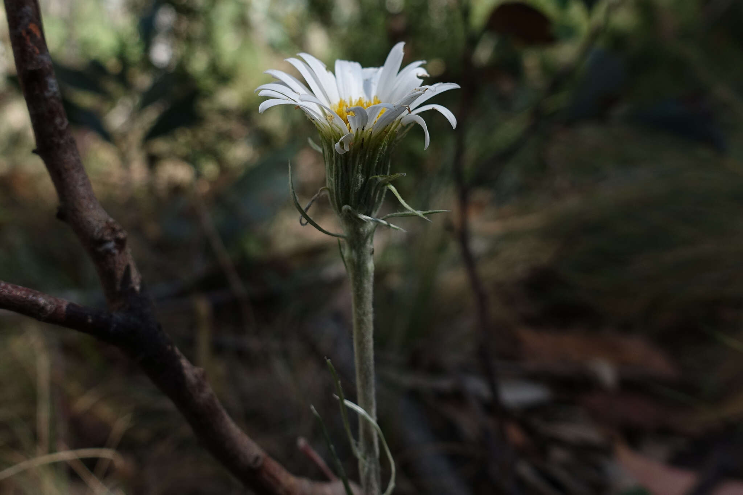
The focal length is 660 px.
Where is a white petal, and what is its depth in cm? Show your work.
Location: (297, 104)
Endpoints: (261, 102), (326, 121)
Apparent span = sqrt((326 - 261)^2 + (121 - 102)^2) = 68 px
Real span ≈ 1.3 cm
Distance from the camera = focal length * real span / apparent span = 660 * 1.3 / 68 = 12.6 cm
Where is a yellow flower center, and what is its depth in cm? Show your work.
Location: (352, 103)
Endpoints: (333, 110), (381, 102)
Apparent span = sqrt((381 - 333)^2 + (110 - 102)^2) = 49 px
Real span ≈ 1.1 cm
Distance from the camera = focal length * real span / apparent span = 660 * 1.1 / 49 = 14.8 cm
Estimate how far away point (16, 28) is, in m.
0.136
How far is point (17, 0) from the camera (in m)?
0.134
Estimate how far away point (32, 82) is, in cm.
13.6
